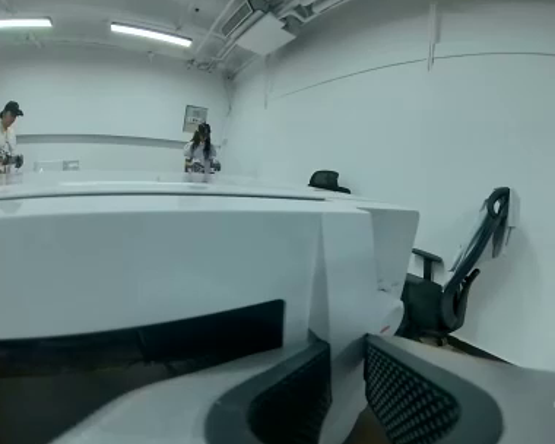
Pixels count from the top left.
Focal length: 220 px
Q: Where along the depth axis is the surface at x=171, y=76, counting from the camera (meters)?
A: 3.965 m.
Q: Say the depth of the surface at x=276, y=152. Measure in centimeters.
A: 308.5 cm.
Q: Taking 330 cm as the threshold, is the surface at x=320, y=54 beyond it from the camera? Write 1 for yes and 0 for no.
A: 0
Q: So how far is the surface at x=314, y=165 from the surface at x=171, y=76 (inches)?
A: 146.6 in.
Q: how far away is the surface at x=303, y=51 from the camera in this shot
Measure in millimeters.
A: 2633 mm.
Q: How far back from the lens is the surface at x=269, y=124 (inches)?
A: 129.0 in.
